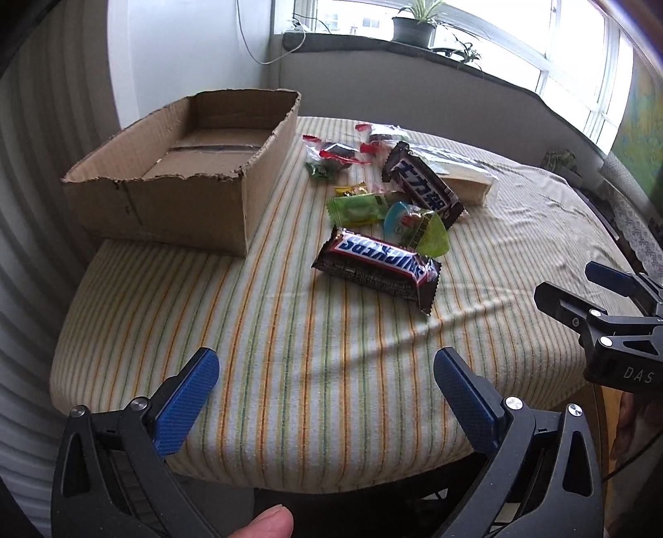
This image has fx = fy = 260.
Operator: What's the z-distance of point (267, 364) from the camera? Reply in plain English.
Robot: Measured from the camera, point (267, 364) is 4.6 inches away.
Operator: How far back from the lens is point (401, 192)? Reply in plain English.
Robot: The distance between the lens and point (401, 192) is 7.4 inches.
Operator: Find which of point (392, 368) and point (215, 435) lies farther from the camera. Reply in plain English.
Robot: Of the two, point (392, 368) and point (215, 435), the farther is point (392, 368).
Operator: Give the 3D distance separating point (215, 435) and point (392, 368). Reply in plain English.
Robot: Taking depth into account, point (215, 435) and point (392, 368) are 3.6 inches apart.
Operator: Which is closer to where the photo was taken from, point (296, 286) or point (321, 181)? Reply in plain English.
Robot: The nearer to the camera, of point (296, 286) and point (321, 181), is point (296, 286).
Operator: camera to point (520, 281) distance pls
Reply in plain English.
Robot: Point (520, 281) appears at a camera distance of 6.5 inches.
